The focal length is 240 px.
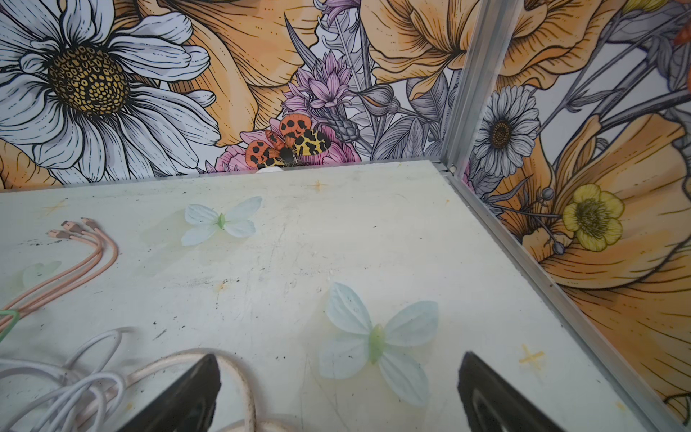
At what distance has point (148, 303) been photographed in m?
0.234

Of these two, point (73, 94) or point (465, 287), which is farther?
point (73, 94)

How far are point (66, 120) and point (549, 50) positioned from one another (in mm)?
666

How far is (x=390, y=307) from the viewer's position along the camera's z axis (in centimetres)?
22.8

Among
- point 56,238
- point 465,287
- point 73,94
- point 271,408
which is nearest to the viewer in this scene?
point 271,408

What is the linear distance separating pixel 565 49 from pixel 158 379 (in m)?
0.496

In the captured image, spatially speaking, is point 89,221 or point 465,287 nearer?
point 465,287

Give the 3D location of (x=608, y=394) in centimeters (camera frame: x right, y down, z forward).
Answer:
(19.8, 11.3, 17.7)

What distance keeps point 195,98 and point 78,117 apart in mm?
177

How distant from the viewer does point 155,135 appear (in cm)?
39.4

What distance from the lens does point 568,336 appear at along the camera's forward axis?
0.679ft

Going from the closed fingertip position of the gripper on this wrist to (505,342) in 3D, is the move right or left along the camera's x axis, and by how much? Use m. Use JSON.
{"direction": "right", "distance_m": 0.142}

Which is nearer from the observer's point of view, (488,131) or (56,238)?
(56,238)

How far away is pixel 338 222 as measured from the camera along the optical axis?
0.315 metres

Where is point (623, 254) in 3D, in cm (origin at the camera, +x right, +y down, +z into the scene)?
(27.3, 2.2, 23.1)

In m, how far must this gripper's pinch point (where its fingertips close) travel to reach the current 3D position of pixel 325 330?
0.123

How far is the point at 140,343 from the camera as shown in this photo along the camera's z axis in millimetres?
207

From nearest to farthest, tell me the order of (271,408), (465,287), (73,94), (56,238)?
(271,408)
(465,287)
(56,238)
(73,94)

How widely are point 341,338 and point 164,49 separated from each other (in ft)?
1.356

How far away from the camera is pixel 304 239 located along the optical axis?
29.4 centimetres

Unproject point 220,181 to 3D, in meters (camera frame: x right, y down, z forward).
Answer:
(-0.190, -0.070, 0.389)

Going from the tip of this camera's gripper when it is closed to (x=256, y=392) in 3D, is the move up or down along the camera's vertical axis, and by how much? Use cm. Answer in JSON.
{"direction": "down", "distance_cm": 6.3}

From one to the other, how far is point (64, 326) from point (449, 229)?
40.5cm

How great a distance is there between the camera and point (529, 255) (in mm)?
334

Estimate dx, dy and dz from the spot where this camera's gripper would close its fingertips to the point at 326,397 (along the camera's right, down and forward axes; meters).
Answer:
(-0.008, 0.065, 0.082)

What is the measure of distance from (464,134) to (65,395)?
22.25 inches

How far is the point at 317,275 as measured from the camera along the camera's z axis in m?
0.255
